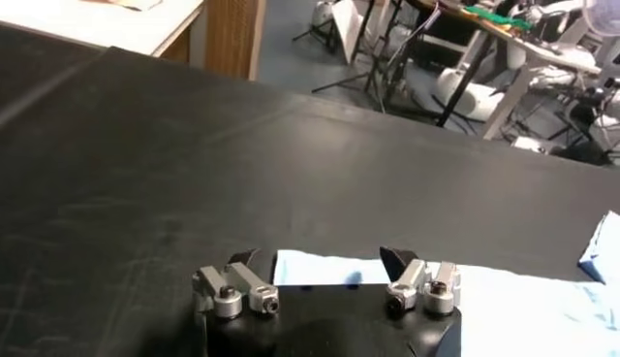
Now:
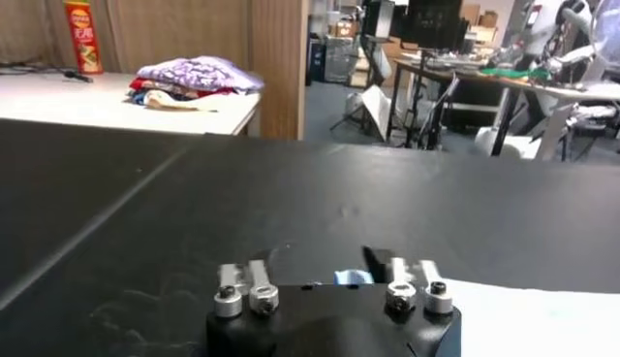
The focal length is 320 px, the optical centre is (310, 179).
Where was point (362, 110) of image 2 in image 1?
[331, 24]
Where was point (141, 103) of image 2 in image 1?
out of view
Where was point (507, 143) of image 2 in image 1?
[467, 89]
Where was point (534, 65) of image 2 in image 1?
[515, 10]
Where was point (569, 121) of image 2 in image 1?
[531, 82]
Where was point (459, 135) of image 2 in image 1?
[423, 71]
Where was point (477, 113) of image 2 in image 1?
[444, 49]
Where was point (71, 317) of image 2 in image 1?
out of view
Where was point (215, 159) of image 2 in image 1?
[120, 99]
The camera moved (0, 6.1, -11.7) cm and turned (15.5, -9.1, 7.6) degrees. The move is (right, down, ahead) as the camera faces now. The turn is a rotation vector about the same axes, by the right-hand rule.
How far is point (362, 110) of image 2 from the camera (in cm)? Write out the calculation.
Same point in image 1: (331, 24)
Lens distortion: small
With the camera's turn undone = (331, 24) rotated by (-15.5, 9.1, -7.6) degrees = (365, 114)
Disparity in y = 114 − 110 = 4 px, too small to triangulate
Depth ≈ 348.1 cm
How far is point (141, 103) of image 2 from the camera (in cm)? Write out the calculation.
Same point in image 1: out of view, so can't triangulate
Depth ≈ 72.0 cm
